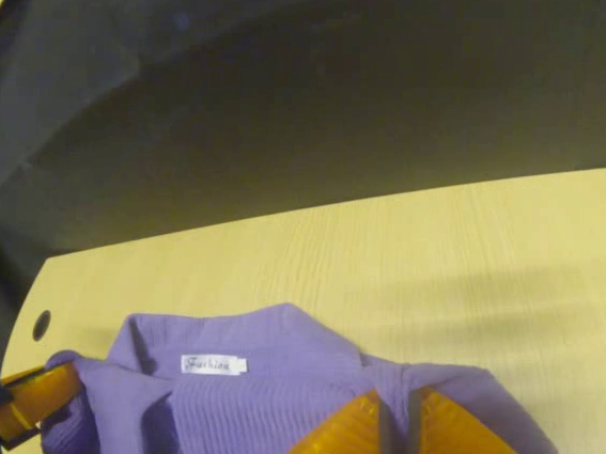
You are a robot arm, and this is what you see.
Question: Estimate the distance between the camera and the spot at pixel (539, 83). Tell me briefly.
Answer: Approximately 20 centimetres.

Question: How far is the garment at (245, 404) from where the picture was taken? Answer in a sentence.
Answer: I'd say 17 centimetres.

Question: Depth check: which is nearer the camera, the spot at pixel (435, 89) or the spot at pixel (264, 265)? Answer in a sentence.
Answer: The spot at pixel (435, 89) is the nearer one.

